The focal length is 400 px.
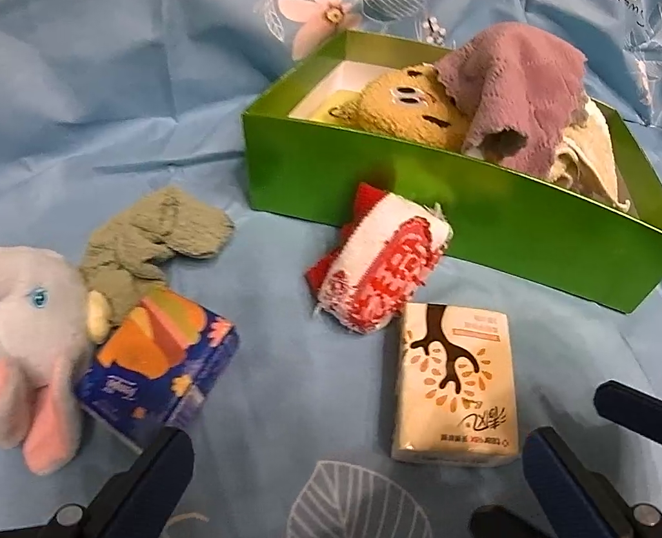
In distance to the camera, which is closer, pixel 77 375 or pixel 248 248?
pixel 77 375

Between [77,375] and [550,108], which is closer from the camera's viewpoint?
[77,375]

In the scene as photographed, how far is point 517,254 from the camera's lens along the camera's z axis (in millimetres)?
214

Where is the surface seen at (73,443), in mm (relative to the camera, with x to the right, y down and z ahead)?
(-118, 73, 137)

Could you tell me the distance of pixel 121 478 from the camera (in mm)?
75

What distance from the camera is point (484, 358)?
0.16 m

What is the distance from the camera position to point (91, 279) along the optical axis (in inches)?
7.54

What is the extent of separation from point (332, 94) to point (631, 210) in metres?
0.26

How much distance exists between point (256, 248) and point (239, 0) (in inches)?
8.80

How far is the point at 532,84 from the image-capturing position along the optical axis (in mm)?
222

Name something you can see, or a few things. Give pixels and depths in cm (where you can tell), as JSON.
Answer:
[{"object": "cream tissue pack", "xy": [455, 380], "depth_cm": 15.6}, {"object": "blue-and-orange tissue pack", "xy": [162, 360], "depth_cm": 15.9}, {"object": "grey-and-pink plush elephant", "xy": [14, 340]}, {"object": "tan plush toy", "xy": [406, 104], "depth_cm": 25.1}, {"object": "green box", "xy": [497, 219], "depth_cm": 20.2}, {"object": "blue flowered cloth", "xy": [71, 90], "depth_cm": 28.2}]

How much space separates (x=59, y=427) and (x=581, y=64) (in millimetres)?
374

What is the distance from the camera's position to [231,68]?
325 mm

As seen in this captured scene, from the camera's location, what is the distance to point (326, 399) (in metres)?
0.17

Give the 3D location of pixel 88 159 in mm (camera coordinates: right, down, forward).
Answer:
(-222, -106, 304)

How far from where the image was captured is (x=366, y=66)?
34.9 centimetres

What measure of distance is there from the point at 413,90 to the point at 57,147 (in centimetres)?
33.3

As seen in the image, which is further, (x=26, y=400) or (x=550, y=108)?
(x=550, y=108)
